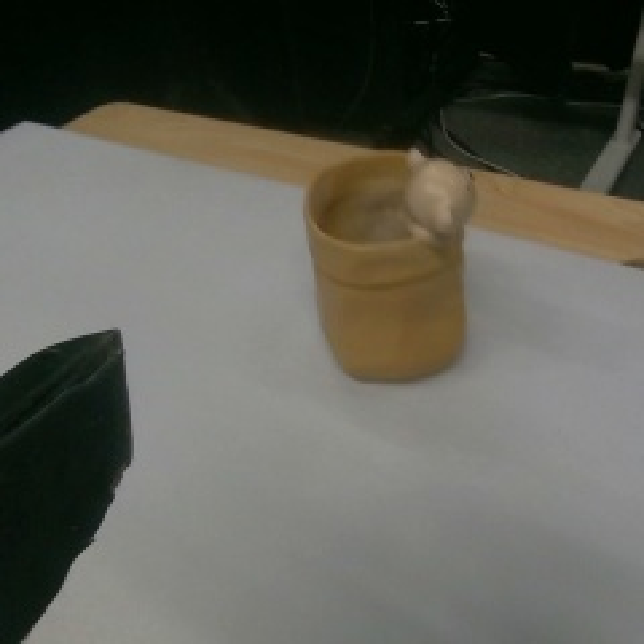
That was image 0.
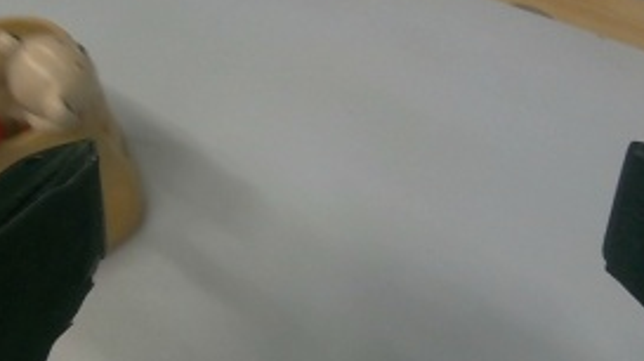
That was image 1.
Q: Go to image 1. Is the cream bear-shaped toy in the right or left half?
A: left
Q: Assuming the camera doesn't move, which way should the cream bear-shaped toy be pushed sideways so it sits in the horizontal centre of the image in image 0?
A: left
